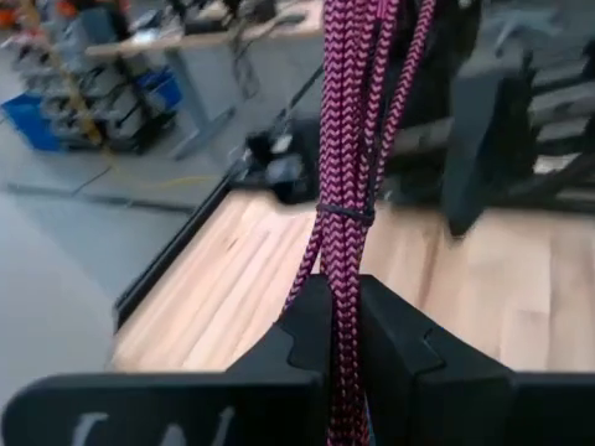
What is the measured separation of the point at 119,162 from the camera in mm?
3198

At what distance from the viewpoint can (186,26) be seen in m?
2.176

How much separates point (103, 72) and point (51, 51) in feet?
1.155

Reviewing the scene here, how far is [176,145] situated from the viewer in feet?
10.485

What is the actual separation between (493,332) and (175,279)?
0.446 m

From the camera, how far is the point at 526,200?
1.779 feet

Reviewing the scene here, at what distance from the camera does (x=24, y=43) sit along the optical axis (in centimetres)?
301.1

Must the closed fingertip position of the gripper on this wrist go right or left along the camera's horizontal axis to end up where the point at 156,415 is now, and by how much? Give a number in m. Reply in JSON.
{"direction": "left", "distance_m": 0.026}

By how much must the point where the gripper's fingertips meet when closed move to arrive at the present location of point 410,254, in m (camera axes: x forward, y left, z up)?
(0.435, -0.142, -0.023)

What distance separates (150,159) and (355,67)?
10.727 feet

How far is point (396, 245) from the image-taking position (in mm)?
565

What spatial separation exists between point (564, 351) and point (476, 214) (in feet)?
1.116

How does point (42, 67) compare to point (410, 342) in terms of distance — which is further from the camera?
point (42, 67)

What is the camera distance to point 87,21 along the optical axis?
256.3cm

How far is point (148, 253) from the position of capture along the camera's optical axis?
87.82 inches

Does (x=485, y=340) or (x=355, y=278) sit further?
(x=485, y=340)

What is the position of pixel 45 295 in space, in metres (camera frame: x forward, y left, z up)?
(0.274, 0.171, -0.049)

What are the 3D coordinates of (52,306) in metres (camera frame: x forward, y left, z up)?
(0.277, 0.168, -0.057)

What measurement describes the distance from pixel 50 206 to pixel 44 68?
3.412 ft

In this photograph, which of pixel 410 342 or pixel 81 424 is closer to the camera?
pixel 81 424

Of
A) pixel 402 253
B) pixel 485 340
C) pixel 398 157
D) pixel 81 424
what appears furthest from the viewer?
pixel 402 253

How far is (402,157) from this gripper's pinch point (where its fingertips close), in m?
0.130

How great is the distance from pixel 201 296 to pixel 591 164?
53.2 cm

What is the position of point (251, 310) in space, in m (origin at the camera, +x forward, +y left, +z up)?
(0.539, 0.062, -0.117)

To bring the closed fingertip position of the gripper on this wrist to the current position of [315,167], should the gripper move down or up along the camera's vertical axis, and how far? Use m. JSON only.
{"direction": "up", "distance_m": 0.050}

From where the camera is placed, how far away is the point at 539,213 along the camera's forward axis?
54.4 cm

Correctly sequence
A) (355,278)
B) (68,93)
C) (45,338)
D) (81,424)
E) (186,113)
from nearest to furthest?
(81,424), (355,278), (45,338), (68,93), (186,113)
